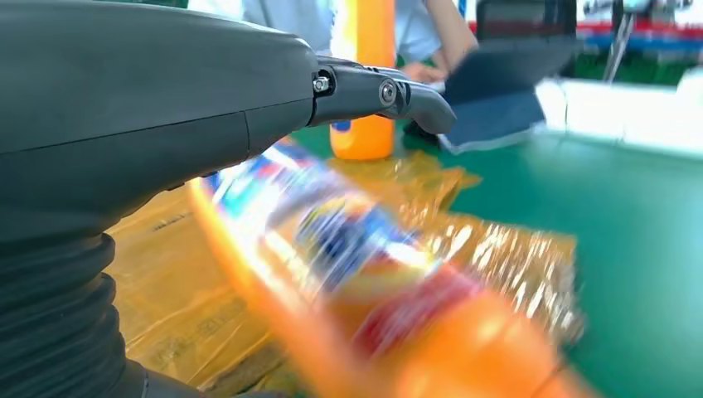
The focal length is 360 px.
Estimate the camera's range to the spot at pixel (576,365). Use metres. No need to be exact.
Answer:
0.18 metres
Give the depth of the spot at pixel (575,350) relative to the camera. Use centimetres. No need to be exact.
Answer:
18 centimetres
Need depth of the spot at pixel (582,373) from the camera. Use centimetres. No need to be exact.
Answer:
17 centimetres
